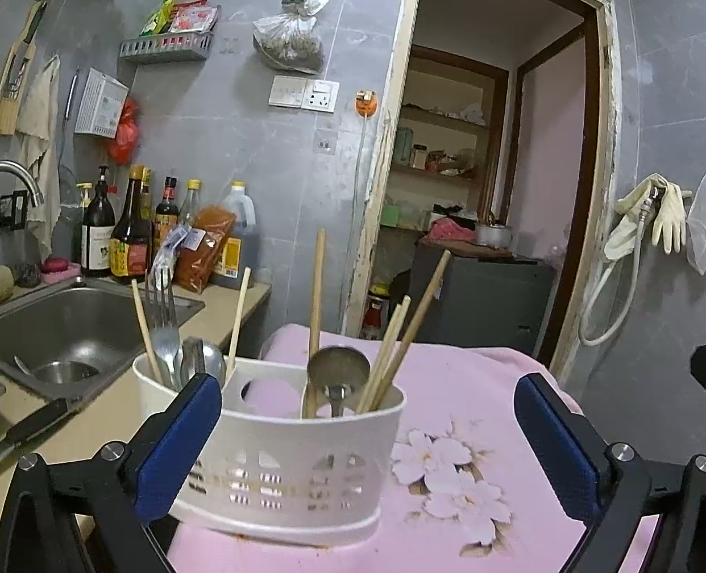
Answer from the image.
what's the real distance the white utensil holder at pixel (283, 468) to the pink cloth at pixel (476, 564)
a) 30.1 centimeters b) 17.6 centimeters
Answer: b
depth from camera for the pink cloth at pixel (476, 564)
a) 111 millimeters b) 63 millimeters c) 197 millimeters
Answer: c
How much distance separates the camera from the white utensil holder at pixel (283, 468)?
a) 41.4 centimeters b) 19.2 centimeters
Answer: b
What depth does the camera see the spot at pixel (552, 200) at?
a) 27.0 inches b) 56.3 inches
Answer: b
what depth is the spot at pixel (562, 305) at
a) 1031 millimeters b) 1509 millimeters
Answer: a
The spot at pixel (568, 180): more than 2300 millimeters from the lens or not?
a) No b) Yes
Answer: a
